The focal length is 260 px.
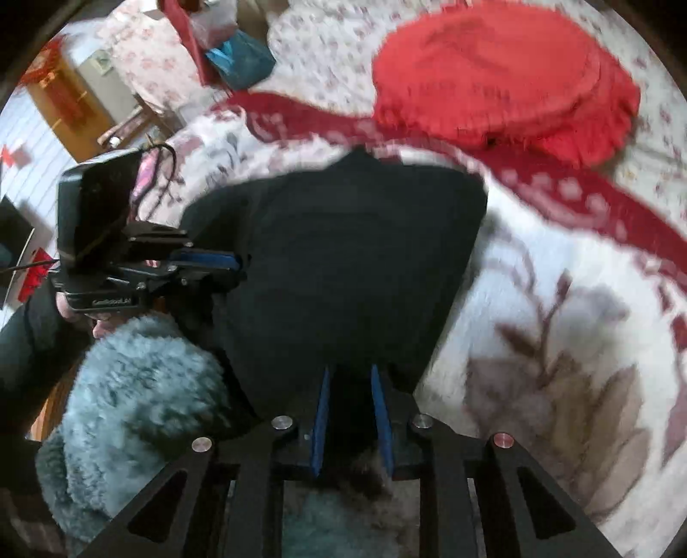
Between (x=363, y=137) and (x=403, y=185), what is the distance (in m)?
0.194

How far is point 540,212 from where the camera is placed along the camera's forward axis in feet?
0.460

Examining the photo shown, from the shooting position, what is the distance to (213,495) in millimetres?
48

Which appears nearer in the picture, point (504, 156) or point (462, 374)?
point (462, 374)

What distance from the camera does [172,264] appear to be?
153 millimetres

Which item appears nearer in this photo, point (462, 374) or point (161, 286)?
point (462, 374)

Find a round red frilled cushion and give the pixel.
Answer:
[503, 82]

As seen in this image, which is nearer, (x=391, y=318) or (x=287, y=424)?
(x=287, y=424)

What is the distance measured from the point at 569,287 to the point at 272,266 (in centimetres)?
17.7

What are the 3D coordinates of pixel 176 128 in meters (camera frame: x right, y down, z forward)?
(-1.002, -1.041, 1.063)

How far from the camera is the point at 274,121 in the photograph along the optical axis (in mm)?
431

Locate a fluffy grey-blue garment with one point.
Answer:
(142, 395)

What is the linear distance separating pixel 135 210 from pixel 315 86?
513 millimetres

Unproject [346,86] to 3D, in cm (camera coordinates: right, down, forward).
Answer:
(0.1, -47.5, 43.5)

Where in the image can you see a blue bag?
[241,58]

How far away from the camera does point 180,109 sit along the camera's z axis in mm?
973

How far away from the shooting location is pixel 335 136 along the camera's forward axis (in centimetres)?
29.8

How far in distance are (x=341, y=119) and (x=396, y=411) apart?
1.539 feet

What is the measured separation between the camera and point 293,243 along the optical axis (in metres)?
0.153

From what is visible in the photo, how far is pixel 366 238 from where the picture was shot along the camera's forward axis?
0.131 meters
